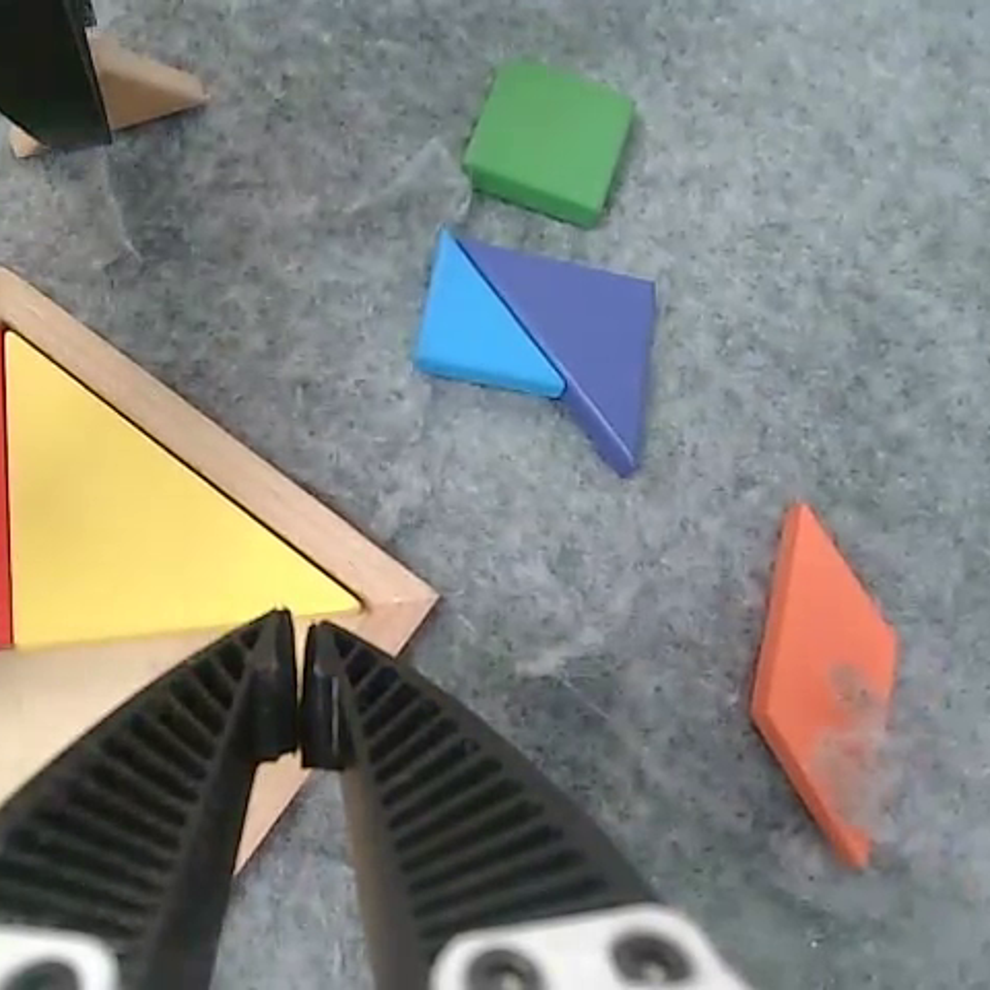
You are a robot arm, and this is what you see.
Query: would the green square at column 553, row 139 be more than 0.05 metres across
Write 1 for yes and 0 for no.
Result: 0
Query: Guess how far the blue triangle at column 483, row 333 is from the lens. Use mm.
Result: Approximately 213 millimetres.
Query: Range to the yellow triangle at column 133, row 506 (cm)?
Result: Around 20 centimetres.
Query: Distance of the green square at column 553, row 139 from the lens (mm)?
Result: Looks like 232 millimetres.
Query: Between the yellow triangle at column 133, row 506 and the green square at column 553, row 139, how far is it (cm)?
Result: Looks like 14 centimetres.
